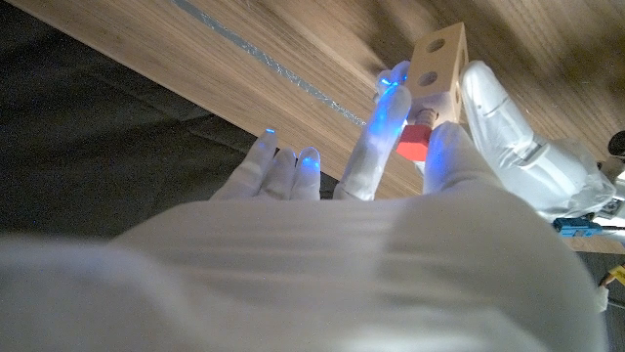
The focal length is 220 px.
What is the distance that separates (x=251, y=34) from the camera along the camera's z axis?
11.68 inches

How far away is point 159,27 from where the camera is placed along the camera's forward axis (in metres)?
0.332

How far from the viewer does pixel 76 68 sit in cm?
42.7

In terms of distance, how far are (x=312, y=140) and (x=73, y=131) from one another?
461 mm

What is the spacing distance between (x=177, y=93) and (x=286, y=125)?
0.846 ft

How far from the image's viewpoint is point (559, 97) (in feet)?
0.823

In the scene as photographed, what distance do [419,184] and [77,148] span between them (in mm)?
725

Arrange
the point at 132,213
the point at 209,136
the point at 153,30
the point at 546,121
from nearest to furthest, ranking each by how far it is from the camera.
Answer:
the point at 546,121
the point at 153,30
the point at 132,213
the point at 209,136

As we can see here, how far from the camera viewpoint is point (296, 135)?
0.504m

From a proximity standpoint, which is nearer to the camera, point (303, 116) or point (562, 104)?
point (562, 104)

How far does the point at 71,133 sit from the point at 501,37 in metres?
0.675

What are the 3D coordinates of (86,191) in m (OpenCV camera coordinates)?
(-0.430, 0.014, 0.407)

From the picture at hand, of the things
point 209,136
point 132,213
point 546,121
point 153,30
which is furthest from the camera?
point 209,136

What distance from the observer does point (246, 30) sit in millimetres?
293

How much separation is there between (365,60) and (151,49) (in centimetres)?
37.4

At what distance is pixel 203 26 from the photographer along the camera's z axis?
0.307 metres

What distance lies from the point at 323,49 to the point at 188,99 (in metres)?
0.369

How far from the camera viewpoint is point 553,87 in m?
0.243

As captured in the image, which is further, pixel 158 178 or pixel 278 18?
pixel 158 178

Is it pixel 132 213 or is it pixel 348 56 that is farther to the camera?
pixel 132 213

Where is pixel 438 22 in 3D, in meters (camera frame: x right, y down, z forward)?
(0.124, -0.150, 0.219)

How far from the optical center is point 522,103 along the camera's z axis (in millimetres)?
270

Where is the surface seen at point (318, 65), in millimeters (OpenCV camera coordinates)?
(4, -155, 309)
